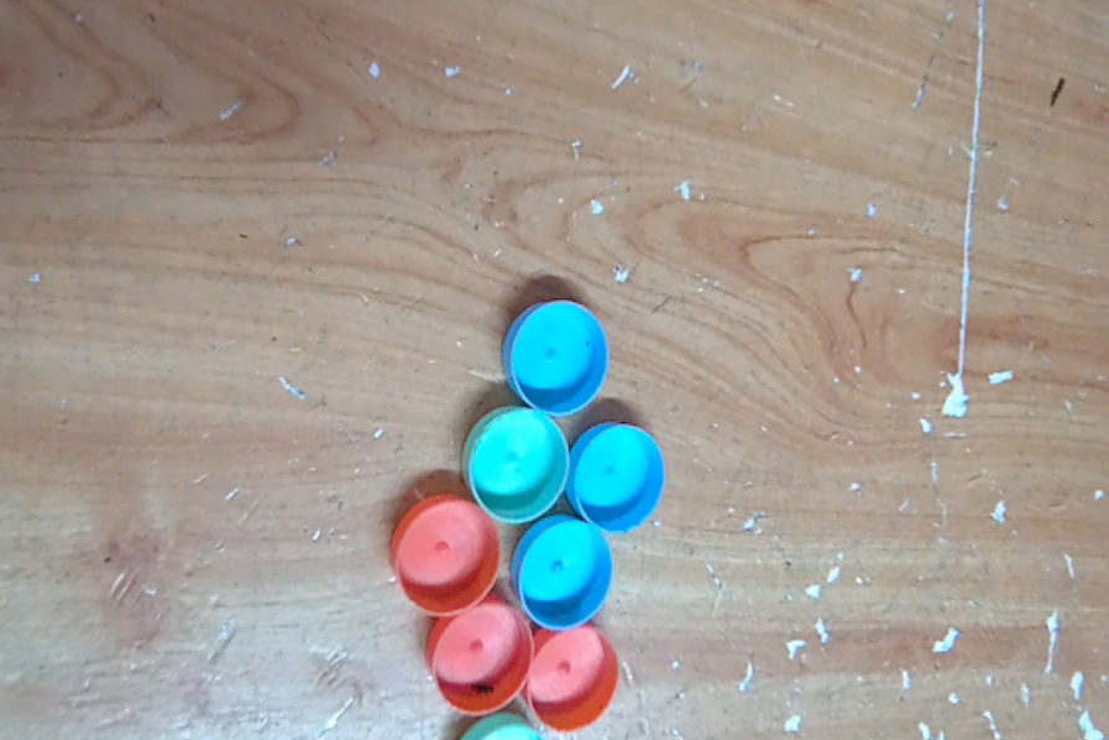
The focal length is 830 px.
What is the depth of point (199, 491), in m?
0.185
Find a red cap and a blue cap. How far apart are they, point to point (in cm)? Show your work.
Red cap: pixel (449, 545), depth ≈ 20.6 cm
Blue cap: pixel (613, 462), depth ≈ 22.0 cm
Offset in the image plane ≈ 4.6 cm
Depth offset = 22.0 - 20.6 = 1.4 cm
Straight-line distance = sqrt(offset in the image plane^2 + depth offset^2) = sqrt(4.6^2 + 1.4^2) = 4.8 cm
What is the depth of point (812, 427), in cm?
24.8
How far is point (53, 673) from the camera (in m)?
0.177
